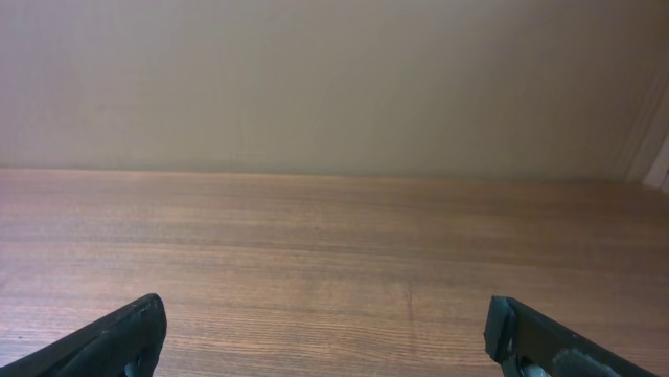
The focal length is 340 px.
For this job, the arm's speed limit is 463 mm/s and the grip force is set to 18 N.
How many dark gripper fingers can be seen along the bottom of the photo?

Two

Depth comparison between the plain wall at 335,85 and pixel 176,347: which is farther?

the plain wall at 335,85

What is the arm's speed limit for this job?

The arm's speed limit is 463 mm/s.

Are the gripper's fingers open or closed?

Open, spread wide apart

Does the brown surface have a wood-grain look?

Yes, it has a wood-grain look.

